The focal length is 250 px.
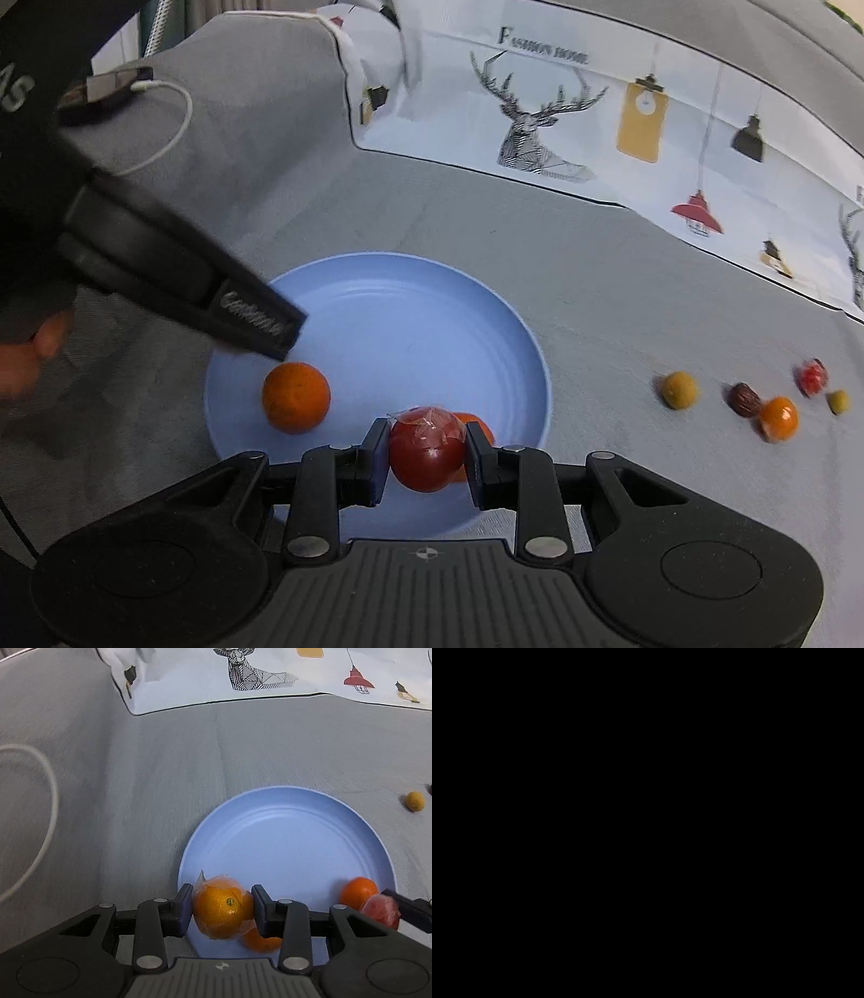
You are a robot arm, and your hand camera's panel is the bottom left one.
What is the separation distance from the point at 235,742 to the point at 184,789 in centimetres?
10.0

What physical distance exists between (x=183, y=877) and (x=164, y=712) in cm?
28.5

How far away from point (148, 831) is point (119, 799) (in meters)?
0.058

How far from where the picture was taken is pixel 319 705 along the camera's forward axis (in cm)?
36.0

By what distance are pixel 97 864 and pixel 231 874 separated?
0.127 metres

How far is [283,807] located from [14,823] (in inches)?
9.21

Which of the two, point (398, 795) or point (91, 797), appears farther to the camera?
point (398, 795)

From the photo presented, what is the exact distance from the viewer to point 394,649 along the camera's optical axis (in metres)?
0.366

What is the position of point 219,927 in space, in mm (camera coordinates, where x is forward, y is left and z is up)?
(116, -1, -52)

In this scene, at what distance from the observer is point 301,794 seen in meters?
0.242

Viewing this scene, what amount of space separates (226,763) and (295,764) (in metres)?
0.086

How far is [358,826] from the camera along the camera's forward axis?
0.221 m

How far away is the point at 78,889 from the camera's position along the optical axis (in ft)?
0.574

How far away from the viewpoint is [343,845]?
224 millimetres

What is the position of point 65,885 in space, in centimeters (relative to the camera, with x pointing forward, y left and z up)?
(16.0, 11.4, -4.6)

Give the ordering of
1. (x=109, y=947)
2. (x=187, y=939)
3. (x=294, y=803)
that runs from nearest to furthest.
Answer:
(x=109, y=947) → (x=187, y=939) → (x=294, y=803)

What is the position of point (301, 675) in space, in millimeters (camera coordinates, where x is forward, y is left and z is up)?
(399, -162, 287)

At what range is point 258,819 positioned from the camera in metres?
0.242

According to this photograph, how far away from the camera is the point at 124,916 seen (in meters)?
0.093

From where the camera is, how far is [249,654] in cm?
40.0

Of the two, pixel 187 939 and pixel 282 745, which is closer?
pixel 187 939

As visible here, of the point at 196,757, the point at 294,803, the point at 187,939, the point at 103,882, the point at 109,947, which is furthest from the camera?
the point at 196,757

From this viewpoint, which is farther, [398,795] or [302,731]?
[302,731]
